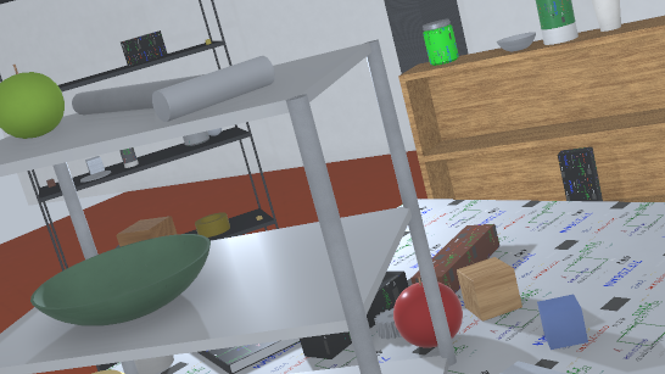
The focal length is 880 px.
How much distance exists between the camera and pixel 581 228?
4.337 feet

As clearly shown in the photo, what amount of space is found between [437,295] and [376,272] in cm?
21.4

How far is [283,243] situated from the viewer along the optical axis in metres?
0.956

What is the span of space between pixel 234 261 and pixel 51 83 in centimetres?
26.1

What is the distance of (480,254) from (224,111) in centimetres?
67.6

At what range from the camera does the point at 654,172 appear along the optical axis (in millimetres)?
2434

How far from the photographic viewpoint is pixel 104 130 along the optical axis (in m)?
0.779

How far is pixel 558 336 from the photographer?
3.212 ft

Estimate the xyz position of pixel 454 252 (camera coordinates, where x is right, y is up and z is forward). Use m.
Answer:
(0.172, -0.093, 1.250)

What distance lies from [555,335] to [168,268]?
429 millimetres

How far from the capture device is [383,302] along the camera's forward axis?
1186mm

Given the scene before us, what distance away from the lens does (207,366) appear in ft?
3.872

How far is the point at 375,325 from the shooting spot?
1168 millimetres

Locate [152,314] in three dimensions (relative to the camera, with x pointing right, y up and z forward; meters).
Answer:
(-0.171, -0.122, 0.837)

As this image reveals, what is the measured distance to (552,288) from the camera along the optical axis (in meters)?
1.142

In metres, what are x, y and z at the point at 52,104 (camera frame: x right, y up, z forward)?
(-0.275, 0.081, 0.861)
